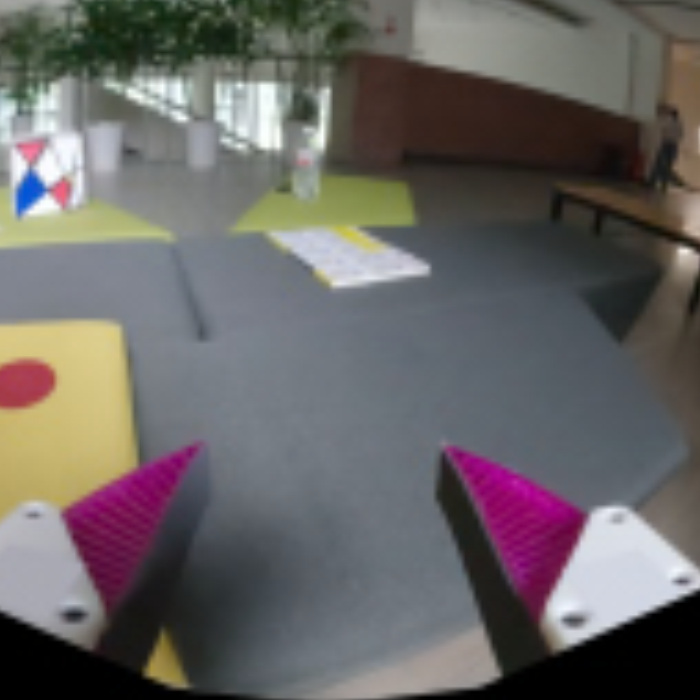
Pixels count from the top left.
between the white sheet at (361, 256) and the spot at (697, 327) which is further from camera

The spot at (697, 327).

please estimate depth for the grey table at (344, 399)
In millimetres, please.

574 mm.

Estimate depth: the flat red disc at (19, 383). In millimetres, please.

425 mm.

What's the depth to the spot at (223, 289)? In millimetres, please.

816 mm.

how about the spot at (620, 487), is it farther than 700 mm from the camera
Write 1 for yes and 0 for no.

0

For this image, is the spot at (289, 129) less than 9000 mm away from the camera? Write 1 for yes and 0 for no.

1

